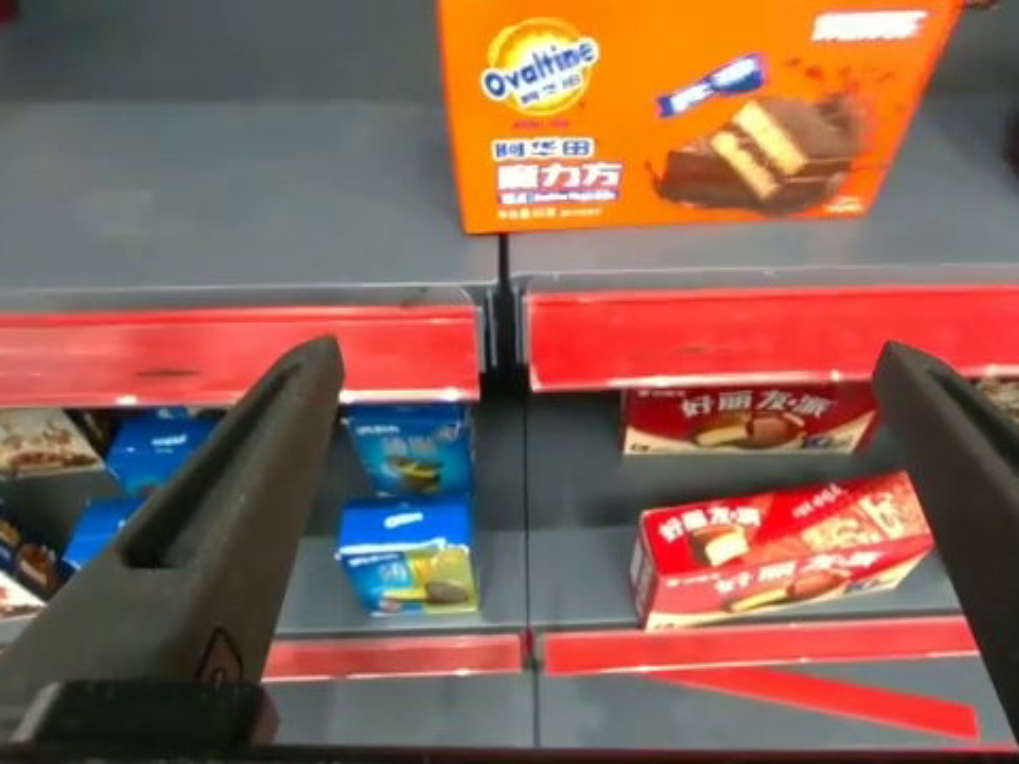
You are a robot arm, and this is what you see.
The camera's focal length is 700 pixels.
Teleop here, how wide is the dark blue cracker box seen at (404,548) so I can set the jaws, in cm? 9.4 centimetres
